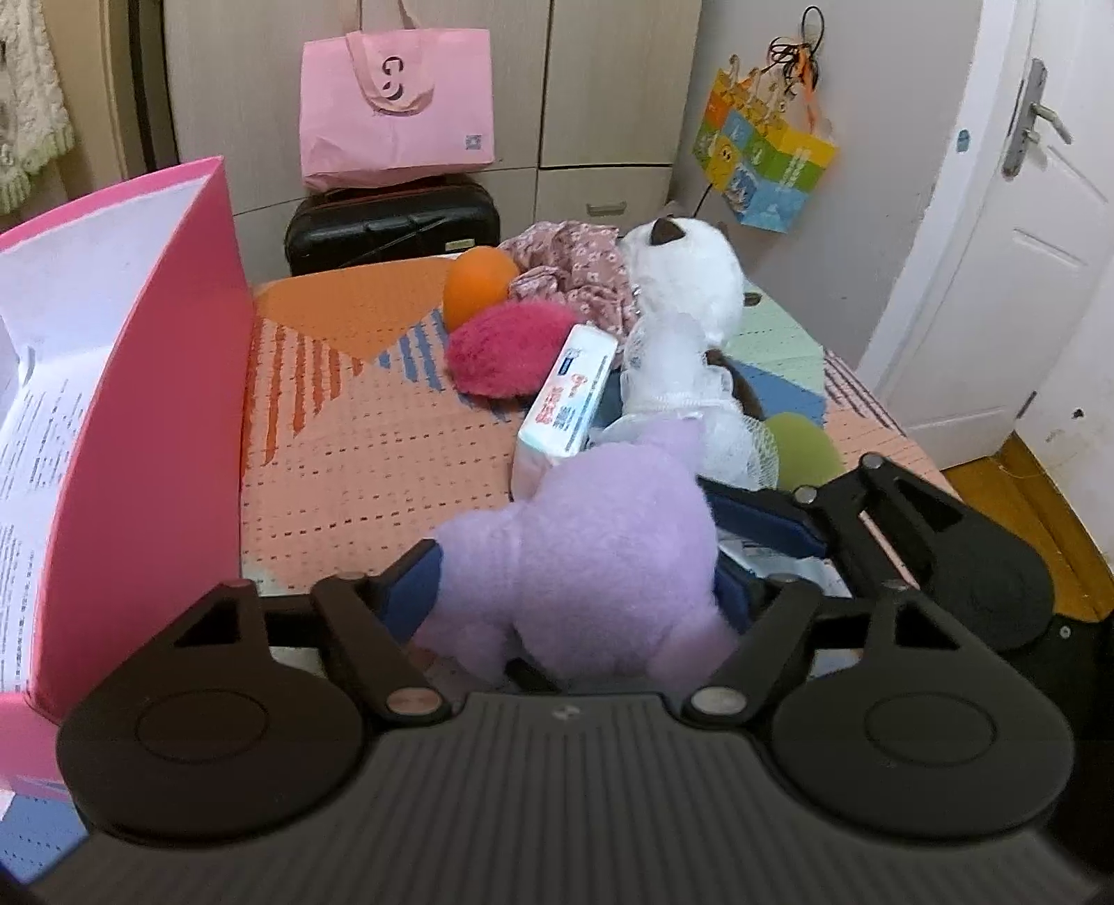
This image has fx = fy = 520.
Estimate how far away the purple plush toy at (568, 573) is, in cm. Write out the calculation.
Physical size ≈ 7.0 cm
Opposite edges: (436, 595), (717, 550)
Apparent size = √((717 - 436)² + (595 - 550)²) = 285 px
Distance = focal length × physical size / apparent size = 520 × 7.0 / 285 = 12.8 cm
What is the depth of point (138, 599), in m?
0.083
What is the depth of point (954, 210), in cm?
54.2
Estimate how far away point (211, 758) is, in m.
0.041
